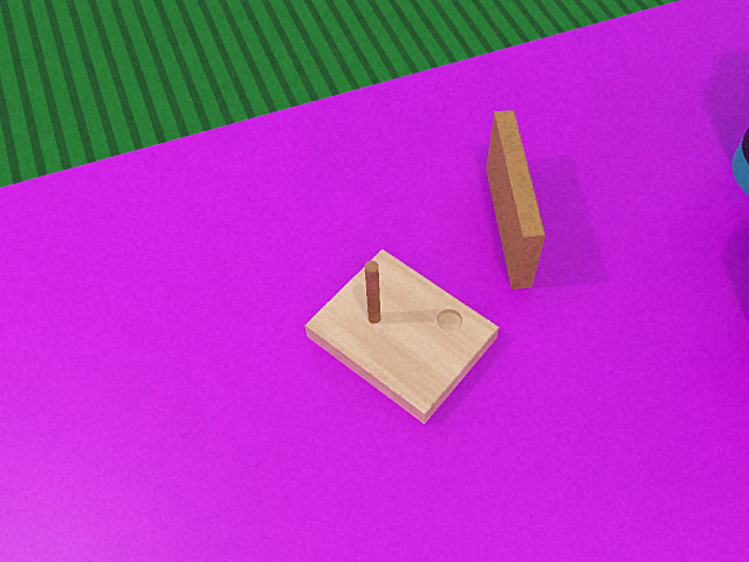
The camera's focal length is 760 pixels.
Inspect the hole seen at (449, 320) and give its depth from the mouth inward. 0.3 centimeters
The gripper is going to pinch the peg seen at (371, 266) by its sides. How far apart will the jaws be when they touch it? 0.6 centimeters
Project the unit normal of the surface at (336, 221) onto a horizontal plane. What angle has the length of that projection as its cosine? 90°
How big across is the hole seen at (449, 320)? 1.2 centimeters
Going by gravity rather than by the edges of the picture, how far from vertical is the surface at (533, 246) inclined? 0°
